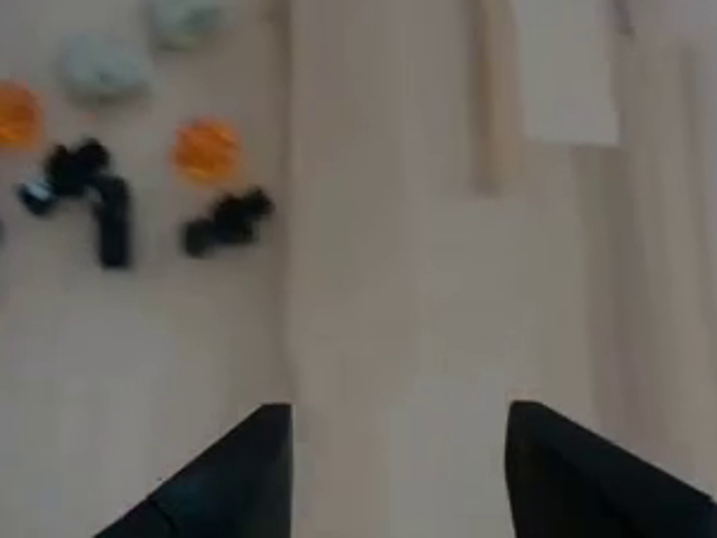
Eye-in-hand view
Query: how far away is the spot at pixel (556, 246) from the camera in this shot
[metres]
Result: It's about 0.302 m away.
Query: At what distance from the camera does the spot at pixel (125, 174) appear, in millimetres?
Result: Around 280 mm.
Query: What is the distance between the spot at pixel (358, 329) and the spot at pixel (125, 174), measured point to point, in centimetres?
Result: Around 10.1 cm.
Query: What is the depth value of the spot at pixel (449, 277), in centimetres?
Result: About 29.0 cm.
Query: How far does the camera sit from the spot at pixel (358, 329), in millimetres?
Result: About 277 mm from the camera.
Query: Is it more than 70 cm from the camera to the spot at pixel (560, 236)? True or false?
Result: False.
